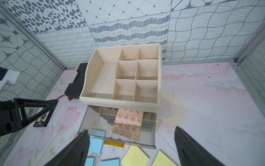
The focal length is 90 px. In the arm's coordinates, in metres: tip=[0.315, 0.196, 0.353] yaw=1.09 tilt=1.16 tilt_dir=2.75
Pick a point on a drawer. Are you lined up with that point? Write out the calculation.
Drawer: at (127, 124)
Spot straight below the gripper: (148, 156)
Gap right in the image ≈ -0.041 m
Gap up in the image ≈ 0.057 m
Image right, in the arm's axes = (cos(yaw), sin(yaw)) = (cos(1.09), sin(1.09)) = (0.462, 0.887)
Image up, in the arm's axes = (-sin(yaw), cos(yaw)) = (-0.887, 0.462)
Move = gap right · image right + gap up · image up = -0.041 · (0.462, 0.887) + 0.057 · (-0.887, 0.462) = (-0.070, -0.010) m
Goal = tip + move = (0.315, 0.196) + (-0.070, -0.010) = (0.245, 0.186) m
Distance to move = √((-0.070)² + (-0.010)²) = 0.071 m
Lined up (within 0.02 m)? 0.071 ≥ 0.02, so no
